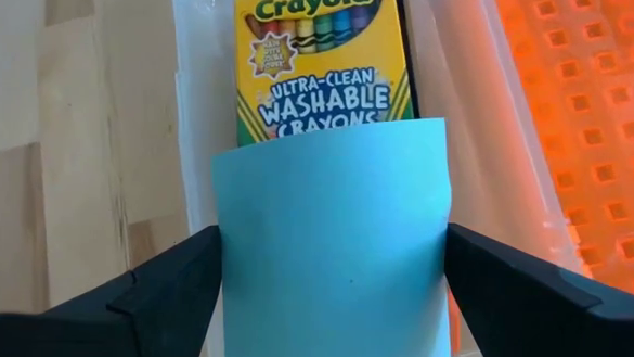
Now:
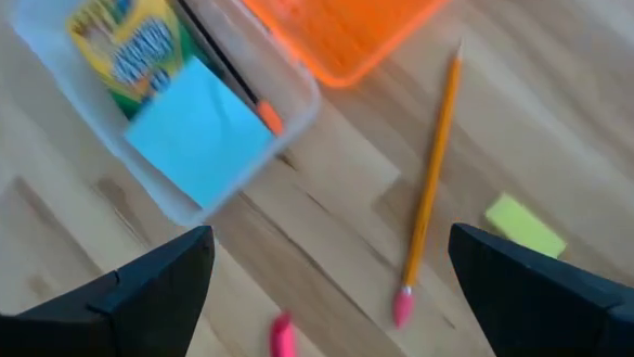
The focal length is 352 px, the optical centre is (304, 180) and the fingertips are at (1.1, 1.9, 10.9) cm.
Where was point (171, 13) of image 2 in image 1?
[405, 82]
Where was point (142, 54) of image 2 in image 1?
[323, 108]
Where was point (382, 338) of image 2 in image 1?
out of view
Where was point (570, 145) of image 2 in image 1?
out of view
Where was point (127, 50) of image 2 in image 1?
[304, 89]
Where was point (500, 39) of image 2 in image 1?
out of view
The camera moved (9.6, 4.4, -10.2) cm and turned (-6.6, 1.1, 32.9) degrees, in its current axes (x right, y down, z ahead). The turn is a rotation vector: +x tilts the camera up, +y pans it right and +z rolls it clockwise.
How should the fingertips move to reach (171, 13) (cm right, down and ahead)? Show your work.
In image 1: (405, 82)
Lens distortion: small
Without the rotation = (405, 82) rotated by (6.6, -1.1, -32.9) degrees = (319, -1)
Disparity in x = 319 − 171 = 148 px
Pixels from centre = 319 − 304 = 15 px
Depth = (focal length × move right − pixels from centre × move ahead) ÷ disparity = (352 × 9.6 − 15 × (-10.2)) ÷ 148 = (3379.2 − (-153)) ÷ 148 = 3532.2 ÷ 148 = 23.9 cm
Right of the camera = (x − centre x) × depth ÷ focal length = (171 − 304) × 23.9 ÷ 352 = -9.0 cm
Down from the camera = (y − centre y) × depth ÷ focal length = (13 − 180) × 23.9 ÷ 352 = -11.3 cm
Offset = (right, down, depth) − fingertips = (-9.0, -11.3, 23.9) − (1.1, 1.9, 10.9) = (-10.1, -13.2, 13.0) cm
If I closed now, would that point be between the fingertips? no
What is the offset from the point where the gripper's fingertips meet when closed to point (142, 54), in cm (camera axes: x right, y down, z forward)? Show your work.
In image 1: (323, 108)
Lens distortion: small
Without the rotation = (323, 108) rotated by (6.6, -1.1, -32.9) degrees = (262, 70)
Disparity in x = 262 − 142 = 120 px
Pixels from centre = 262 − 304 = -42 px
Depth = (focal length × move right − pixels from centre × move ahead) ÷ disparity = (352 × 9.6 − (-42) × (-10.2)) ÷ 120 = (3379.2 − 428.4) ÷ 120 = 2950.8 ÷ 120 = 24.6 cm
Right of the camera = (x − centre x) × depth ÷ focal length = (142 − 304) × 24.6 ÷ 352 = -11.3 cm
Down from the camera = (y − centre y) × depth ÷ focal length = (54 − 180) × 24.6 ÷ 352 = -8.8 cm
Offset = (right, down, depth) − fingertips = (-11.3, -8.8, 24.6) − (1.1, 1.9, 10.9) = (-12.4, -10.7, 13.7) cm
If I closed now, would that point be between the fingertips? no
